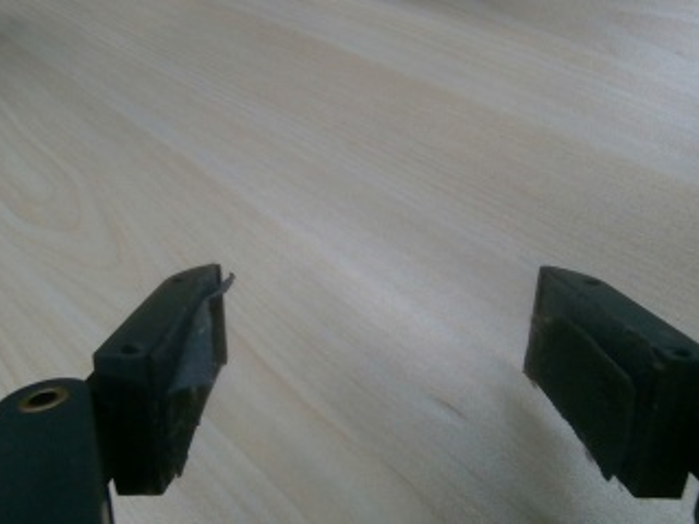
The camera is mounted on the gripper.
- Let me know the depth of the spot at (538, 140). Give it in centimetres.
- 16.4 cm
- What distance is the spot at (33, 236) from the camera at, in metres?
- 0.183 m
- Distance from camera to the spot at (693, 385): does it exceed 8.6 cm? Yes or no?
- No
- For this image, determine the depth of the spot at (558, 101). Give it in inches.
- 6.7 in
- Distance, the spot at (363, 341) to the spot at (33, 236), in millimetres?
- 141 mm
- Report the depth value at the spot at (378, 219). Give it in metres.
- 0.159 m
